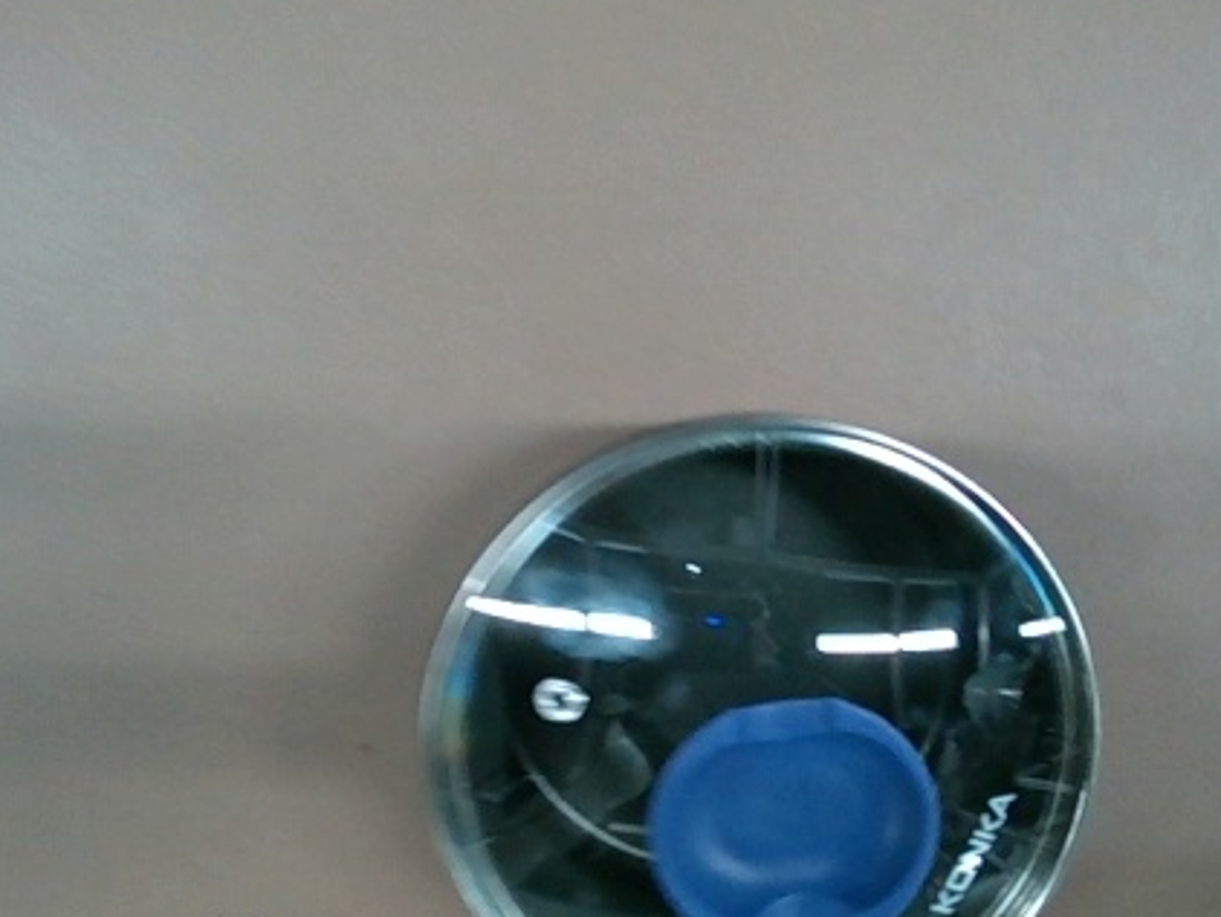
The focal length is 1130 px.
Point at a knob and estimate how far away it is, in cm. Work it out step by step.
Position in the image: (800, 828)
Edge pixels: (648, 843), (938, 805)
Size in pixels = sqrt((938 - 648)^2 + (843 - 805)^2) = 292 px
Real size: about 6.2 cm
Distance = focal length * real size / size in pixels = 1130 * 6.2 / 292 = 24.0 cm
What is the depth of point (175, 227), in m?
0.337
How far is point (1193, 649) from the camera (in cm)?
37.4
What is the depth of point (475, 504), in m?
0.356
